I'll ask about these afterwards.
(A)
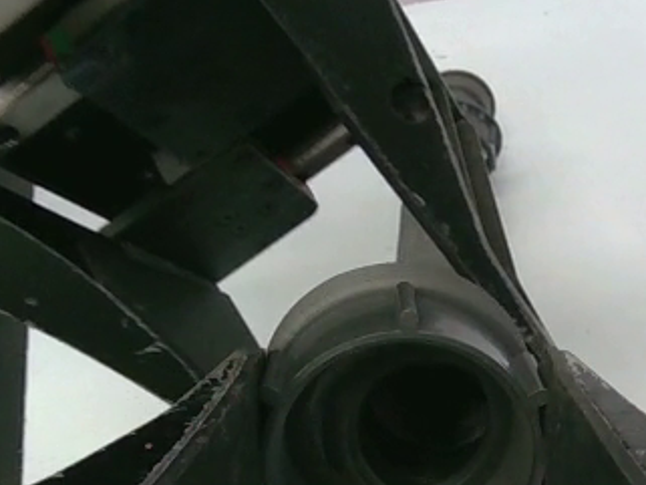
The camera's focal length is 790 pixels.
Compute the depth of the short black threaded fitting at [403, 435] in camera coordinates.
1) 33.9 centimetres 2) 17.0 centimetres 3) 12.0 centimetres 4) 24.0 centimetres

2) 17.0 centimetres

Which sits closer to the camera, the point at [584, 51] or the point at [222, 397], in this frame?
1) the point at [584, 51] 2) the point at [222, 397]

2) the point at [222, 397]

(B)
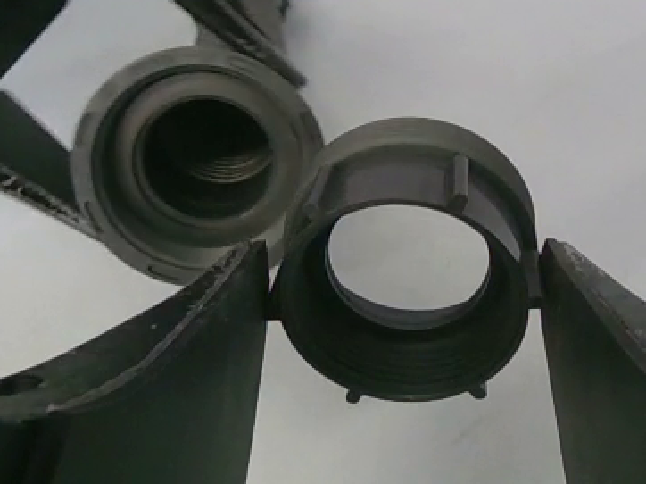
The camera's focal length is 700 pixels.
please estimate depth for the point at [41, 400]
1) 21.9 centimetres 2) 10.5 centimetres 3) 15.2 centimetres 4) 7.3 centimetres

4) 7.3 centimetres

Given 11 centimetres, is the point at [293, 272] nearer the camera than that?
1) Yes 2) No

2) No

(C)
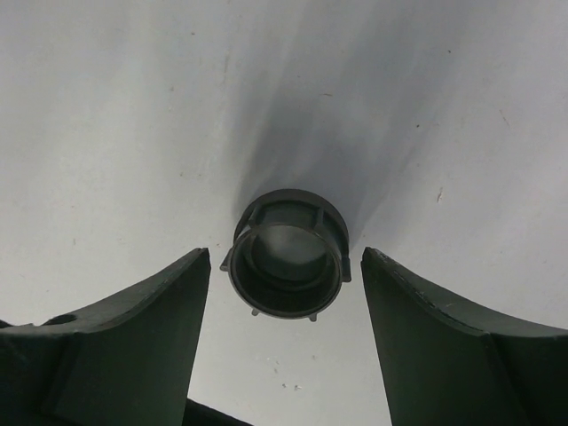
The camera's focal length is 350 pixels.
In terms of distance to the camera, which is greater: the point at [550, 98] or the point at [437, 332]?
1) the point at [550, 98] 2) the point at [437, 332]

1) the point at [550, 98]

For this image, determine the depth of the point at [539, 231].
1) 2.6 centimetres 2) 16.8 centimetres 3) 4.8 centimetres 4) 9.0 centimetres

2) 16.8 centimetres

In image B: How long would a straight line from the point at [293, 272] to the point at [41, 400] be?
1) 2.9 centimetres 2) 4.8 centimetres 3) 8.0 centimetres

3) 8.0 centimetres

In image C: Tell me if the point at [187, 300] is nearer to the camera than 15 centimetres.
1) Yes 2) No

1) Yes

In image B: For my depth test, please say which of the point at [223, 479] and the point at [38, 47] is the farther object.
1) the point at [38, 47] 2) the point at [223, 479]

1) the point at [38, 47]

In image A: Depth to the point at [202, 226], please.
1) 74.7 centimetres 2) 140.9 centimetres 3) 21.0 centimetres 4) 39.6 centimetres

3) 21.0 centimetres

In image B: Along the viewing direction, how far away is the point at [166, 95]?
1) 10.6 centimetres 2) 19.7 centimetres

2) 19.7 centimetres

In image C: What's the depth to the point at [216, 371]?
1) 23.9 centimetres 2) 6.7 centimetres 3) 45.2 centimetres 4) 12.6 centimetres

1) 23.9 centimetres

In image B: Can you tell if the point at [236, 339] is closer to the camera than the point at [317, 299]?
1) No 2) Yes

2) Yes

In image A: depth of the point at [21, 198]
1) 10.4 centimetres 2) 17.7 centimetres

2) 17.7 centimetres

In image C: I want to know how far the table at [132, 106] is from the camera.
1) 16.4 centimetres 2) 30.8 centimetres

1) 16.4 centimetres

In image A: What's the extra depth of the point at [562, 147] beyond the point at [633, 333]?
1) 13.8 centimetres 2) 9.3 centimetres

1) 13.8 centimetres

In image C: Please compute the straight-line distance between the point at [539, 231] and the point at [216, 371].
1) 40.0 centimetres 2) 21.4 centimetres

2) 21.4 centimetres

